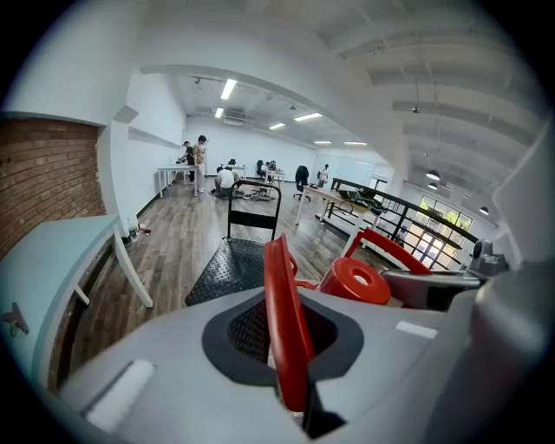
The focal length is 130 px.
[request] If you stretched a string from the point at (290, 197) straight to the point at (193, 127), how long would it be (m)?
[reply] 5.72 m
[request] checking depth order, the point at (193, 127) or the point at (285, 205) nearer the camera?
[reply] The point at (285, 205)
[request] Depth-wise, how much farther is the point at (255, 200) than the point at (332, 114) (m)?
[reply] 1.69 m
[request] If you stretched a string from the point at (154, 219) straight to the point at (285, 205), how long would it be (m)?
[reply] 2.98 m
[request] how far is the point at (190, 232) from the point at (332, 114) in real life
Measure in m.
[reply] 2.99 m
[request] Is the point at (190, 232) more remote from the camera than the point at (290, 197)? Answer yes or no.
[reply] No
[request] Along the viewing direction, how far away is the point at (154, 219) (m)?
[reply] 1.72 m
